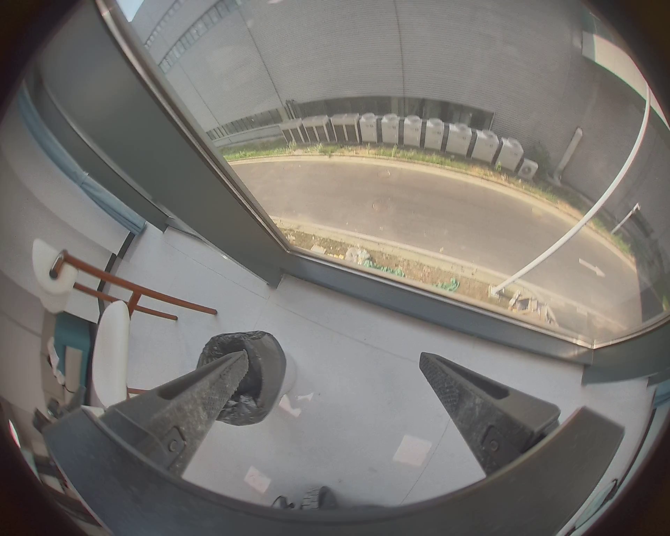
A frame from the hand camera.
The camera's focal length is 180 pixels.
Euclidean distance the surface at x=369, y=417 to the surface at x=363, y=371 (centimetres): 15.4
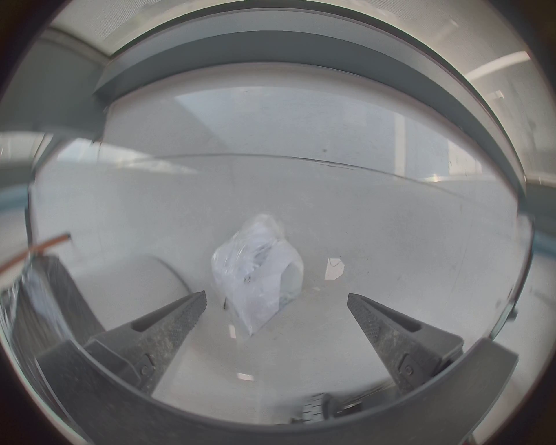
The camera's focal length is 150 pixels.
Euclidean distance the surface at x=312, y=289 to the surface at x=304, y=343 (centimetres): 11.4
